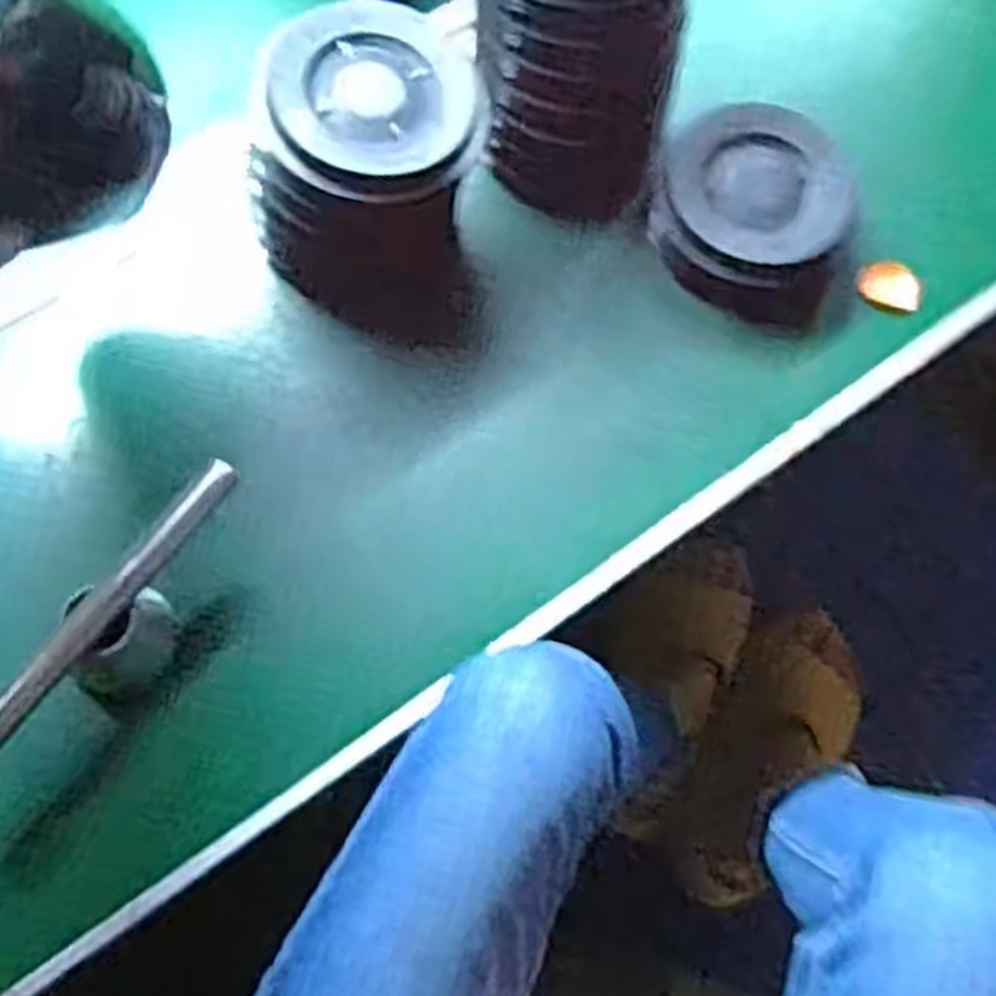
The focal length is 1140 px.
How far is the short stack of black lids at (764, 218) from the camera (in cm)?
70.2
